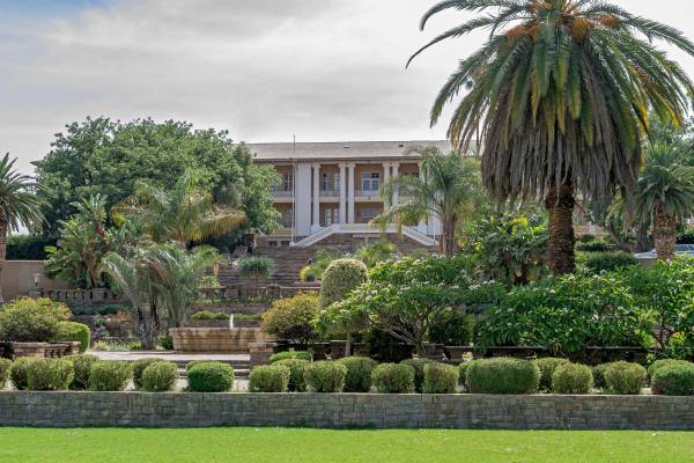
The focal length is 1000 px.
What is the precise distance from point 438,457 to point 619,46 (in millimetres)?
12325

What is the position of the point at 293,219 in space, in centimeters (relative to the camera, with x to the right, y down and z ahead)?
(-377, -85, 7000)

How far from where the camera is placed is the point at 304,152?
7212 centimetres

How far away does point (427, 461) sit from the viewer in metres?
12.2

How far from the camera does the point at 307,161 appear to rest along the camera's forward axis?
231ft

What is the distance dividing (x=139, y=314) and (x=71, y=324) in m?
6.24

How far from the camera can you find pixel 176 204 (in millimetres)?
43188

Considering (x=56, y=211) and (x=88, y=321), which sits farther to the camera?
(x=56, y=211)

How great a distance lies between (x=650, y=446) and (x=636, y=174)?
33.8 ft

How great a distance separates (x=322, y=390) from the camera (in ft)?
53.9

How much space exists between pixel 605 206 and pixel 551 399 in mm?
8752

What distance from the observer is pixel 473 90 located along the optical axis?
2239 cm

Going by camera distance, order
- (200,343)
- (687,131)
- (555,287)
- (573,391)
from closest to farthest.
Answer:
(573,391), (555,287), (200,343), (687,131)

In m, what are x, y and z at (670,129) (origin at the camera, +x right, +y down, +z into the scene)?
(15.54, -4.92, 47.97)

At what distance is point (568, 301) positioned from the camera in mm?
19359

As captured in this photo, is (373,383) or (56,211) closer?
(373,383)

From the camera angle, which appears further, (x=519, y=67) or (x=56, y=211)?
(x=56, y=211)

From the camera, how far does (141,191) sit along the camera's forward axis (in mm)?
44000

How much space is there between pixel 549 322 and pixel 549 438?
5299 mm

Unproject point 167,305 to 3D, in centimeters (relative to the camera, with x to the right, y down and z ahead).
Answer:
(-576, 235, 3197)

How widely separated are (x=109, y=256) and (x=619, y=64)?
17611mm

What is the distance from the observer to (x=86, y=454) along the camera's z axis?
13.1 metres

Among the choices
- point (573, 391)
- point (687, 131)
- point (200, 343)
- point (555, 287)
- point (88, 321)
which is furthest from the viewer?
point (687, 131)
